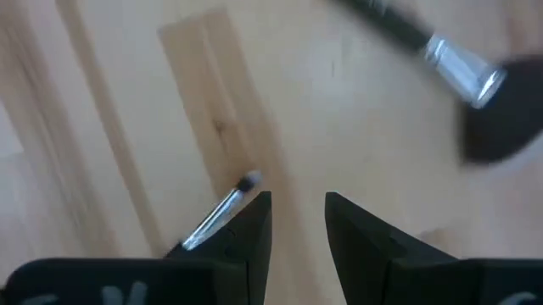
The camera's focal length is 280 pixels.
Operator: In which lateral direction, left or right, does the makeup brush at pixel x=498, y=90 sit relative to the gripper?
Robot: right
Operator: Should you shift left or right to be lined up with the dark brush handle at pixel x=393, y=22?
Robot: right
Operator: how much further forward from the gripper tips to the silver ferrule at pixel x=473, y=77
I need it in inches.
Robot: 2.2
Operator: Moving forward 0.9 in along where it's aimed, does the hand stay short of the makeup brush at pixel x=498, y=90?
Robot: yes
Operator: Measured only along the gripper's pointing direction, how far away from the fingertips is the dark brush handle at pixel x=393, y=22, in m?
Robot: 0.061
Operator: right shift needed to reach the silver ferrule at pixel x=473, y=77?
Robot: yes
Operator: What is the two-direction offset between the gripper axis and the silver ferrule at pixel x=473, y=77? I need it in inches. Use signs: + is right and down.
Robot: (3.9, -1.7)
